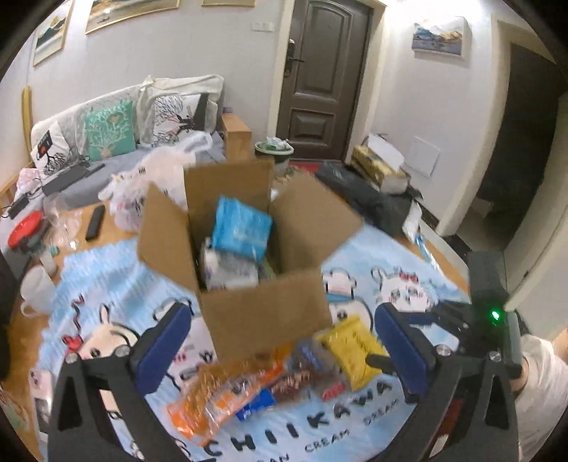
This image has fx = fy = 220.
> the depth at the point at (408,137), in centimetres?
about 158.0 cm
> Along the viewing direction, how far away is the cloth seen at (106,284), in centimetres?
about 28.7 cm
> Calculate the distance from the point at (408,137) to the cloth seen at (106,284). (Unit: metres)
about 2.190 m
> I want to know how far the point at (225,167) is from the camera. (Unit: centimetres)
about 28.4 cm
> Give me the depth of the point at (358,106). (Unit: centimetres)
about 191.1 cm
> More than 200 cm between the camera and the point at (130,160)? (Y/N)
N
